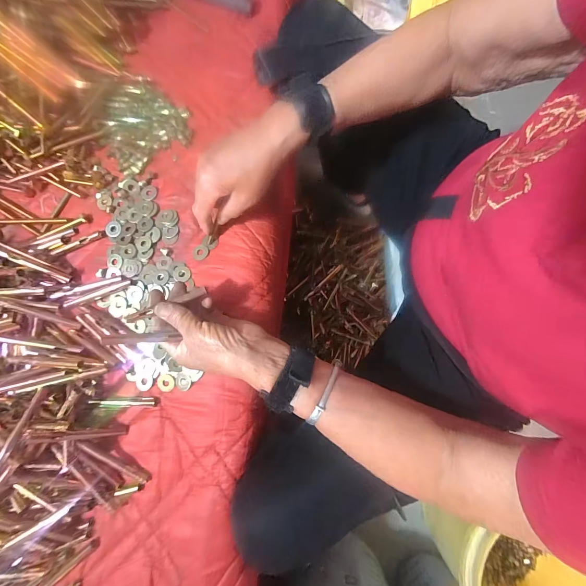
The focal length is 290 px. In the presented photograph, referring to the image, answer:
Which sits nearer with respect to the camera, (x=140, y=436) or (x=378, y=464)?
(x=378, y=464)

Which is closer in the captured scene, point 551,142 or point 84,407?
point 551,142

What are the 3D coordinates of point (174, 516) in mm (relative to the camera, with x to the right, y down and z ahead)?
(-131, 249, 328)

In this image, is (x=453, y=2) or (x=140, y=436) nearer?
(x=453, y=2)

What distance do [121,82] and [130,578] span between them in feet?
2.083

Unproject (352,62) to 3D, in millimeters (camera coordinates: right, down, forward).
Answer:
(58, -226, 289)

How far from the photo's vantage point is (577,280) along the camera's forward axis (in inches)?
7.53

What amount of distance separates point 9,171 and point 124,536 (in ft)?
1.669

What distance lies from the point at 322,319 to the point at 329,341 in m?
0.060

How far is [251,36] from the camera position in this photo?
1.423 ft

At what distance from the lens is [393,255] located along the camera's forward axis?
512mm

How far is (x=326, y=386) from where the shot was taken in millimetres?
276

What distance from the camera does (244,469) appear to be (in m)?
0.326

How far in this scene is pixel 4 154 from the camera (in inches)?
16.93

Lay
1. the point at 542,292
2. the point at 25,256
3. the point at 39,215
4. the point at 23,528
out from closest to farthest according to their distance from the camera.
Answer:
the point at 542,292 < the point at 23,528 < the point at 25,256 < the point at 39,215

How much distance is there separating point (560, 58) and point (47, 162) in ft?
1.908

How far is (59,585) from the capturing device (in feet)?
1.028

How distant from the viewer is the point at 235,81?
16.70 inches

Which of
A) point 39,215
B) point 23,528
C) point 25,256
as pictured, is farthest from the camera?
point 39,215

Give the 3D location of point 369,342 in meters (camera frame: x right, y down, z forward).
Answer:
(0.168, 0.108, 0.644)

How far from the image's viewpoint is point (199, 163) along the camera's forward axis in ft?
1.013

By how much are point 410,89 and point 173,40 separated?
377 mm

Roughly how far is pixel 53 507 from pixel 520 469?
0.436 meters
